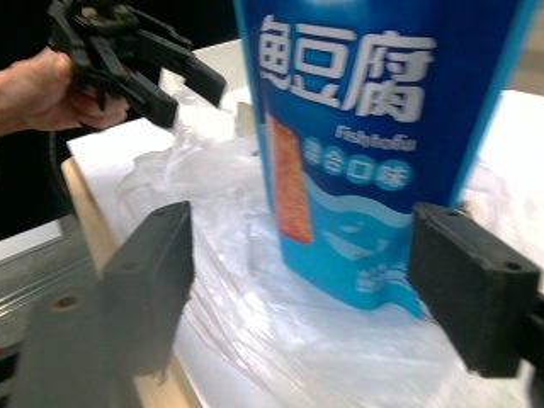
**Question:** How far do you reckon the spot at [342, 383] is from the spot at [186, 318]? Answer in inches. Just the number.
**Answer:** 4.3

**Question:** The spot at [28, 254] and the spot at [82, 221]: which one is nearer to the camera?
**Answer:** spot at [82, 221]

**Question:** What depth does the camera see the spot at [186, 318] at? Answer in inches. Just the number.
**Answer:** 9.7

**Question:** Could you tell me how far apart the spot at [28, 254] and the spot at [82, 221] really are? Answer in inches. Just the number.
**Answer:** 50.8

